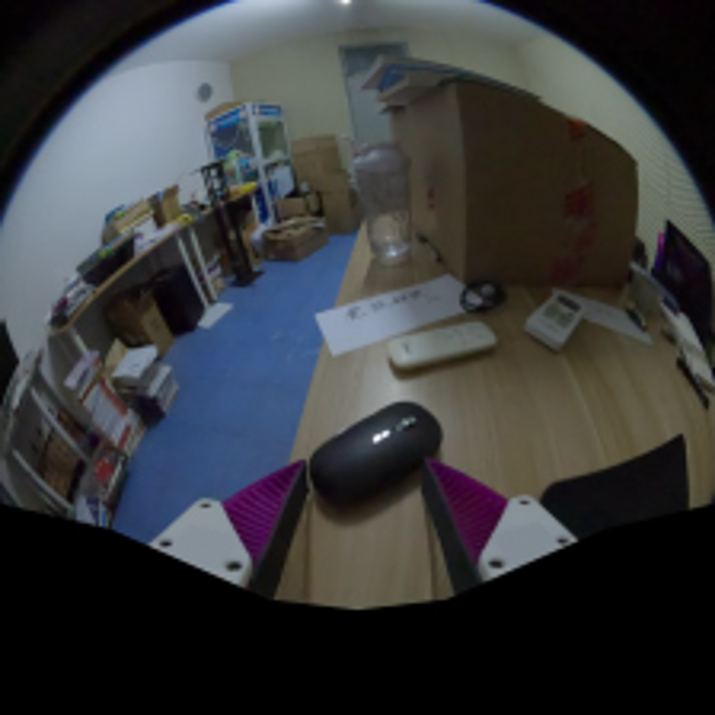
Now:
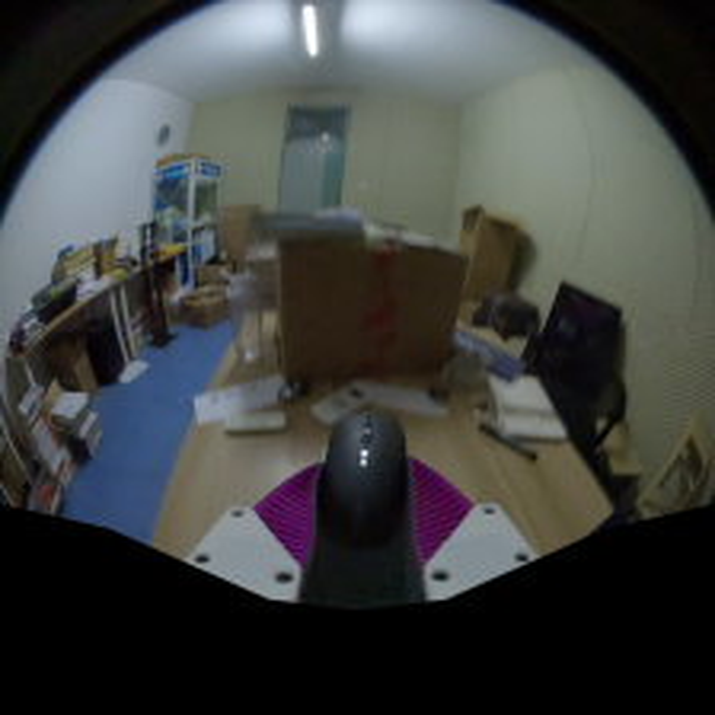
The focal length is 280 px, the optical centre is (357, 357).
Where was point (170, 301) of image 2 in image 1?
[251, 238]
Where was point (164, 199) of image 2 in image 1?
[223, 145]
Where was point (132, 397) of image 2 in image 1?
[215, 341]
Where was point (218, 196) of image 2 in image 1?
[286, 133]
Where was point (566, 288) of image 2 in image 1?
[672, 229]
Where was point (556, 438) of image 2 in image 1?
out of view
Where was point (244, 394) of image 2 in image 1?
[403, 302]
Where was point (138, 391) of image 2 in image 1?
[223, 333]
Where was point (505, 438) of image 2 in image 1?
[694, 379]
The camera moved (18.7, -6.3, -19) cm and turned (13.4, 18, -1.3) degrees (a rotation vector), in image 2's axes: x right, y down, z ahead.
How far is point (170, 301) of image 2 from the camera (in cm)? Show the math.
Match in image 1: (251, 238)
Lens distortion: too large to triangulate
Depth by eye ≈ 241.8 cm
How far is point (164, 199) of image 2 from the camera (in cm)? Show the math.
Match in image 1: (223, 145)
Lens distortion: too large to triangulate
Depth by eye ≈ 223.3 cm
